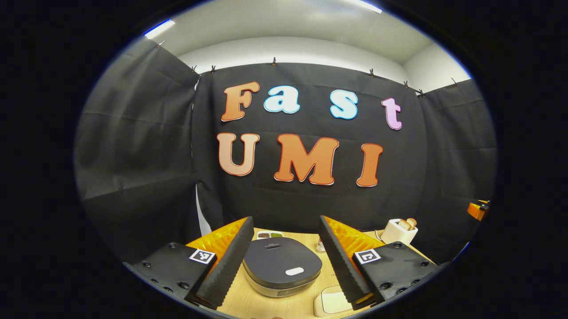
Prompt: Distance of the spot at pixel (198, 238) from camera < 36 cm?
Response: no

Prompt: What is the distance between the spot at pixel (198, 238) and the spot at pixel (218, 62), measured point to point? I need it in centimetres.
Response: 177.2

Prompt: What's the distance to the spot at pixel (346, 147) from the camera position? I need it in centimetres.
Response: 80.3

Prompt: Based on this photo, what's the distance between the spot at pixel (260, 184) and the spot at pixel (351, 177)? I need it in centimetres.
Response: 58.0

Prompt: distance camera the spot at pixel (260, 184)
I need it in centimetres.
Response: 88.2

